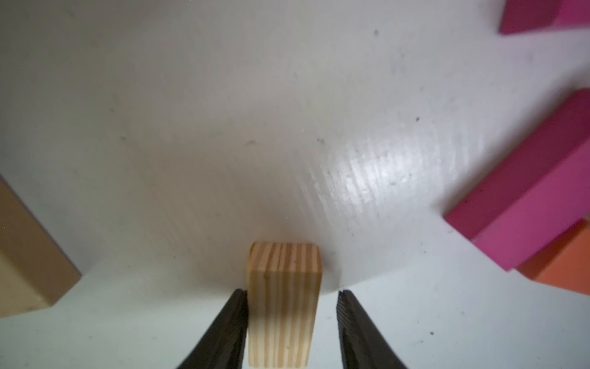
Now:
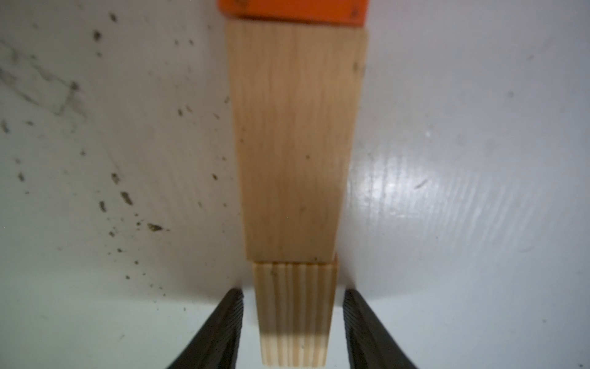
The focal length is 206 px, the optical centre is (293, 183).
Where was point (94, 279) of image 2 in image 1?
out of view
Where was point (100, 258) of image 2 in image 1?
out of view
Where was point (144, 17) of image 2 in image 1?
out of view
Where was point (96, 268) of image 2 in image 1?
out of view
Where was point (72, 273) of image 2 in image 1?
out of view
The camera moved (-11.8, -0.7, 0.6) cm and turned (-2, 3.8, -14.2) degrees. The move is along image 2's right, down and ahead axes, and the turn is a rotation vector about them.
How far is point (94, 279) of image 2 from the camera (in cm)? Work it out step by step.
In image 1: out of view, so can't triangulate
Depth by eye ≈ 9.1 cm
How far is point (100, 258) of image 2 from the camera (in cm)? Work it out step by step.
In image 1: out of view, so can't triangulate
Depth by eye ≈ 8.5 cm
